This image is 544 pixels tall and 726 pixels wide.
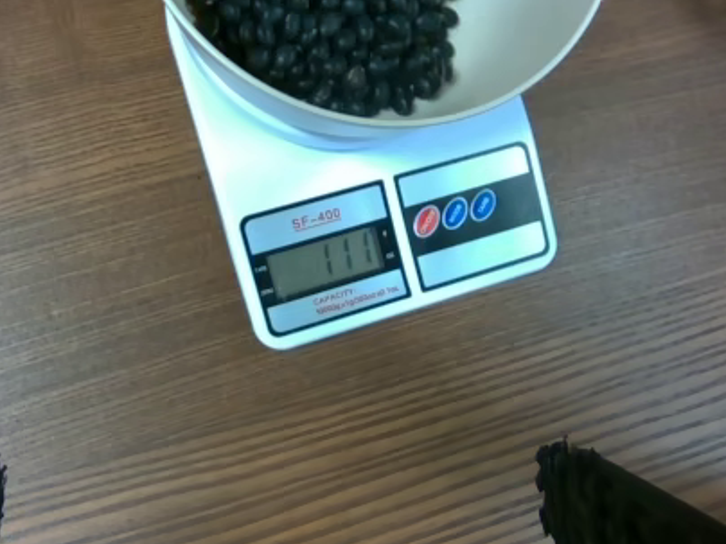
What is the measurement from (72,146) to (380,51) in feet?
0.476

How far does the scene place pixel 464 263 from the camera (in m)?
0.282

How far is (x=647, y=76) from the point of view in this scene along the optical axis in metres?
0.333

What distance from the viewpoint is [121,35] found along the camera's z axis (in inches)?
10.34

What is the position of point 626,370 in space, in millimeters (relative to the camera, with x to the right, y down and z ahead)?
(134, 51, 320)

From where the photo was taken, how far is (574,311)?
1.032 feet

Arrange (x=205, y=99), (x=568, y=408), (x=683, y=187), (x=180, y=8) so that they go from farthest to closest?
1. (x=683, y=187)
2. (x=568, y=408)
3. (x=205, y=99)
4. (x=180, y=8)

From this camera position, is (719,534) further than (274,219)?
No

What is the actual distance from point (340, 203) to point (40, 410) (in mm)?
164

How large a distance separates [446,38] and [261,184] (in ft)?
0.329

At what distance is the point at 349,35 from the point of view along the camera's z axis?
0.750ft

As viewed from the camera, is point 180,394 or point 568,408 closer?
point 180,394

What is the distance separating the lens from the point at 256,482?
0.268 meters

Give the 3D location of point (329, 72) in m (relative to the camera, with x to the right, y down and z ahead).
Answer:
(-0.013, -0.078, 0.228)

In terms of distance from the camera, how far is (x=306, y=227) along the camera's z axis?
25.8 cm

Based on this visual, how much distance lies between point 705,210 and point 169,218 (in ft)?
0.926

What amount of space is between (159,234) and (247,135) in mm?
62

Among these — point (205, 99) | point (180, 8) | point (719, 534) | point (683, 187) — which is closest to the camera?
point (719, 534)

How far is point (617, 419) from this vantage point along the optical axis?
31.8 centimetres

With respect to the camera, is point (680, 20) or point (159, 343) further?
point (680, 20)

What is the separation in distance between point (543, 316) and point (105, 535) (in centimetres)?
23.5

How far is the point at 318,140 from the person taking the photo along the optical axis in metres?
0.241

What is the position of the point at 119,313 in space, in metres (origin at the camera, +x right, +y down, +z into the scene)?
(-0.112, 0.019, 0.256)
